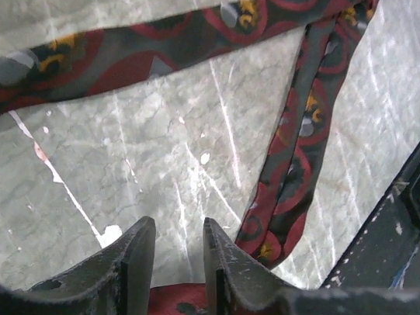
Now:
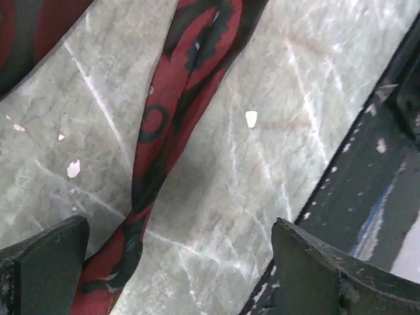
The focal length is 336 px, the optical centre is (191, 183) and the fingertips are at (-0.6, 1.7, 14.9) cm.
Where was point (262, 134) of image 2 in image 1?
[319, 184]
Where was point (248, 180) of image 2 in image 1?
[307, 213]
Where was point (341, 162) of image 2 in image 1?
[371, 228]
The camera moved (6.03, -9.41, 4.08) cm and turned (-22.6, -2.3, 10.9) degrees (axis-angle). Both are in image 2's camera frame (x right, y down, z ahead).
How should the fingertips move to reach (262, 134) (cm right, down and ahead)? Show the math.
Match in image 1: (319, 184)
Lens distortion: small
With the camera's turn undone = (319, 184) rotated by (22.6, 2.3, -10.9) degrees = (332, 14)
Disparity in y = 14 - 134 = -120 px
Pixels from centre = 14 - 183 = -169 px
Depth = (focal length × move down - pixels from centre × move ahead) / disparity = (336 × (-9.41) - (-169) × 4.08) / (-120) = (-3161.76 - (-689.52)) / (-120) = -2472.24 / (-120) = 20.6 cm
Right of the camera = (x - centre x) × depth / focal length = (262 - 191) × 20.6 / 336 = 4.4 cm
Down from the camera = (y - centre y) × depth / focal length = (134 - 183) × 20.6 / 336 = -3.0 cm
Offset = (right, down, depth) - fingertips = (4.4, -3.0, 20.6) - (-0.6, 1.7, 14.9) = (5.0, -4.7, 5.7) cm
Would the fingertips close on that exact spot? no
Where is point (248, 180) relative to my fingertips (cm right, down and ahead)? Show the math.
Match in image 1: (307, 213)
Lens distortion: small
With the camera's turn undone = (307, 213) rotated by (22.6, 2.3, -10.9) degrees = (320, 51)
Disparity in y = 51 - 180 = -129 px
Pixels from centre = 51 - 183 = -132 px
Depth = (focal length × move down - pixels from centre × move ahead) / disparity = (336 × (-9.41) - (-132) × 4.08) / (-129) = (-3161.76 - (-538.56)) / (-129) = -2623.2 / (-129) = 20.3 cm
Right of the camera = (x - centre x) × depth / focal length = (248 - 191) × 20.3 / 336 = 3.4 cm
Down from the camera = (y - centre y) × depth / focal length = (180 - 183) × 20.3 / 336 = -0.2 cm
Offset = (right, down, depth) - fingertips = (3.4, -0.2, 20.3) - (-0.6, 1.7, 14.9) = (4.0, -1.9, 5.4) cm
Would the fingertips close on that exact spot? no
